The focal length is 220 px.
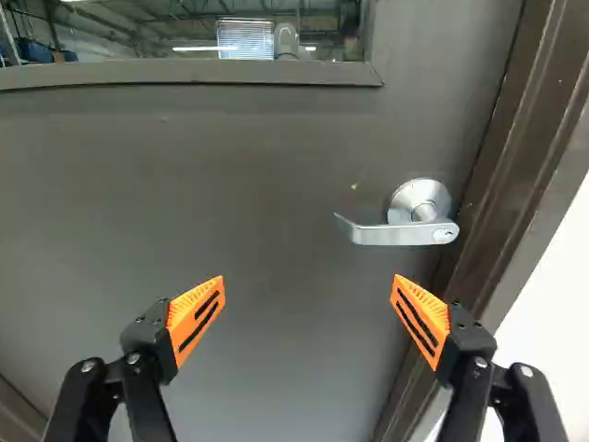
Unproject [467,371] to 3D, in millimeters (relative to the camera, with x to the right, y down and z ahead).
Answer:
(79, 69, 94)

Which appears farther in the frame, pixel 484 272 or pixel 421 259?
pixel 421 259

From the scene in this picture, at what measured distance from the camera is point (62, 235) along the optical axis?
32.3 centimetres

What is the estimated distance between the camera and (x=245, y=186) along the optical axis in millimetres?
292

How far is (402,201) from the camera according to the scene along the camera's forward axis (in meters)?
0.29

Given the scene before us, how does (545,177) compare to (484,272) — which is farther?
(484,272)

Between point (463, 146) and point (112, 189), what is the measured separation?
0.45m

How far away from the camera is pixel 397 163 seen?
0.919 ft

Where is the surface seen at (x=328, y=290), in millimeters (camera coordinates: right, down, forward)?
(57, 116, 364)

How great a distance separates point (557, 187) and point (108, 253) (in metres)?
0.55

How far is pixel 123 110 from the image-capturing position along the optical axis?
256 millimetres

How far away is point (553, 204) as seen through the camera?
0.21 m

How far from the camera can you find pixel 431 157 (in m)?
0.28

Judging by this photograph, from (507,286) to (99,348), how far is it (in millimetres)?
688

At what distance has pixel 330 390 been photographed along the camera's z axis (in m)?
0.49

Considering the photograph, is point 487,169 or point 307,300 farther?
point 307,300

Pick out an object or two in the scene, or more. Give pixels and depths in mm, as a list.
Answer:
- lever (393, 234): 246 mm

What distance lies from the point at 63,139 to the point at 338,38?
0.33m
